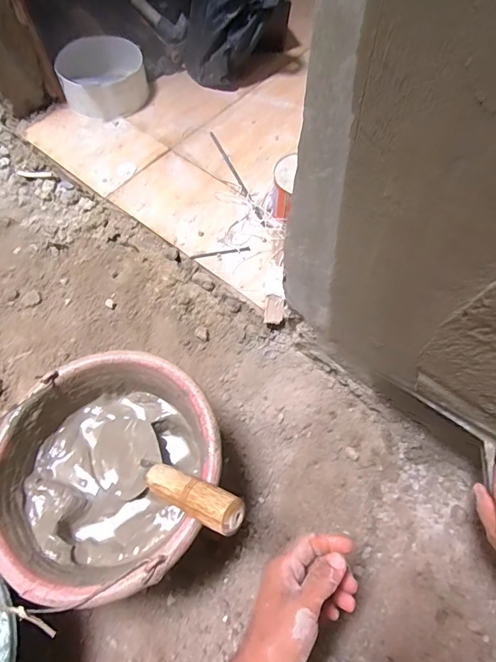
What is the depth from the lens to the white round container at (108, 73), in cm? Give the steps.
Opposite edges: (57, 77), (147, 77)
Actual span across the line of sight ≈ 18.6 cm
Span in pixels = 147 - 57 = 90 px
Focal length ≈ 420 px
Distance from the camera = focal length × actual span / span in pixels = 420 × 18.6 / 90 = 86.8 cm
